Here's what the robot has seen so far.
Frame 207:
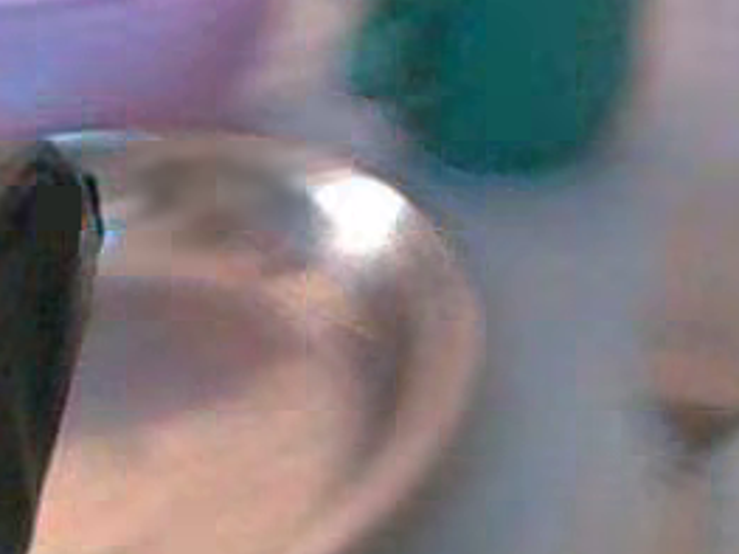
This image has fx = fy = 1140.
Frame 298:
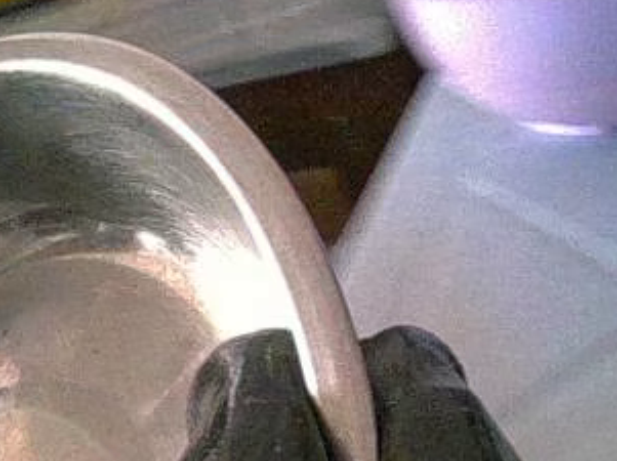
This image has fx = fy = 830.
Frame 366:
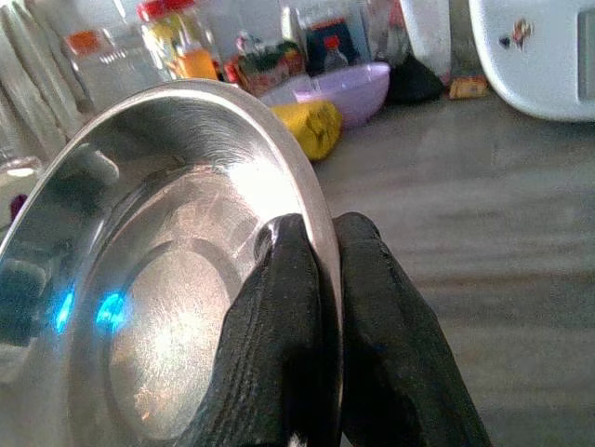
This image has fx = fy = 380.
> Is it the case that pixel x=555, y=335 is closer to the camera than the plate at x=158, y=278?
no
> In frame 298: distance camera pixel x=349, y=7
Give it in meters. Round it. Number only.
0.52
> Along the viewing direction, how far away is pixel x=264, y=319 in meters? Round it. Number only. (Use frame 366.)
0.06
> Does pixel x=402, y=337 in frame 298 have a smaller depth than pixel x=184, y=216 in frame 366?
yes
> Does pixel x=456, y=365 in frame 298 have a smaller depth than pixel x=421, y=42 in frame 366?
yes
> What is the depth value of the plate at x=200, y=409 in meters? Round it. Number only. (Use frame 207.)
0.22
